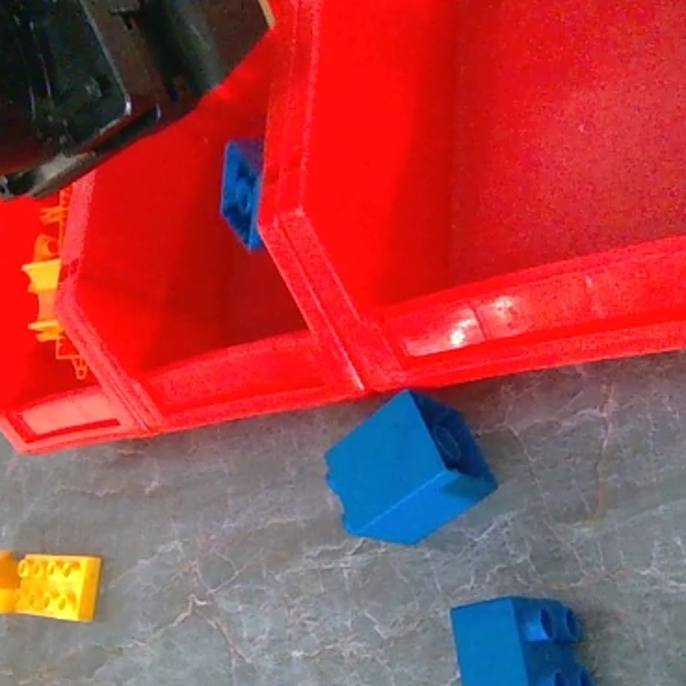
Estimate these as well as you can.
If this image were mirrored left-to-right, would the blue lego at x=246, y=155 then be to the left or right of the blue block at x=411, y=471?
right
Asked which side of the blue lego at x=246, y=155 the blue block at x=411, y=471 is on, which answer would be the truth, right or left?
right
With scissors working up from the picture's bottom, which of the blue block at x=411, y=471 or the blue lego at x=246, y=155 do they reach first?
the blue block
